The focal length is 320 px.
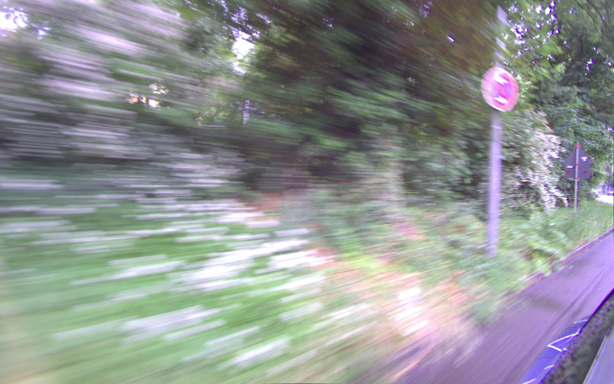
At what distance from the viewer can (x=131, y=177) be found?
368cm

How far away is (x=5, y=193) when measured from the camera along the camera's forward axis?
9.24ft

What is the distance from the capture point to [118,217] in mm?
3718

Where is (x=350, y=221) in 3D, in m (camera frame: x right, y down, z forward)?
(0.67, 0.45, 4.51)

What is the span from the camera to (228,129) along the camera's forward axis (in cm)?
424

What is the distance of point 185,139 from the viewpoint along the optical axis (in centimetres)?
435

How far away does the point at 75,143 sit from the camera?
149 inches

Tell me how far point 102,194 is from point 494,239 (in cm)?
617

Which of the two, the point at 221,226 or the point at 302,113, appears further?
the point at 302,113

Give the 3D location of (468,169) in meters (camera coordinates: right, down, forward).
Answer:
(4.92, -0.55, 9.45)

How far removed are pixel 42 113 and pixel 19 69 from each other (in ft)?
1.53

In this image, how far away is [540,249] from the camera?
250 inches

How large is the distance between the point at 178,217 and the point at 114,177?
0.89 metres

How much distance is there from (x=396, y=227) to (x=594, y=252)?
627cm

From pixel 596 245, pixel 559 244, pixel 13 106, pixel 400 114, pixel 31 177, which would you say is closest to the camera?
pixel 31 177

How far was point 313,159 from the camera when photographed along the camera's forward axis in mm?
6261

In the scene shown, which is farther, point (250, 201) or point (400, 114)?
point (250, 201)

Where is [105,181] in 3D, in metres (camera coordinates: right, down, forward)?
(-2.25, -0.07, 3.62)

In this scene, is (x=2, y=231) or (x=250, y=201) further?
(x=250, y=201)

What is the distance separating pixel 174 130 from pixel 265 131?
1.28m

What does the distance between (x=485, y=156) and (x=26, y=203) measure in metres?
11.0

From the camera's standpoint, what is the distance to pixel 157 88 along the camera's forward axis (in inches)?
121

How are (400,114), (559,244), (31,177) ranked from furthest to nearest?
(559,244), (400,114), (31,177)
